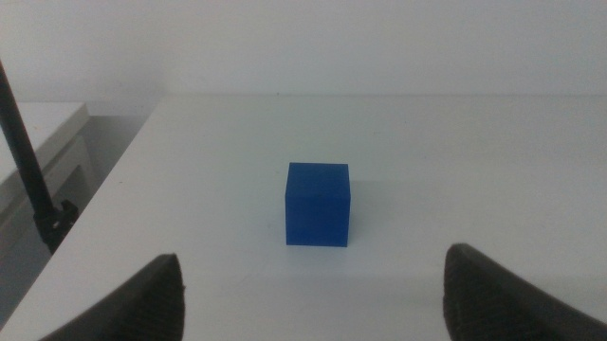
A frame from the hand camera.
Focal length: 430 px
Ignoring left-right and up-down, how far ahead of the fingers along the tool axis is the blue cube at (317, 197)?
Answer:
19.4 centimeters.
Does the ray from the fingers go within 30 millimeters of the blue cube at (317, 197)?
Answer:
Nope.
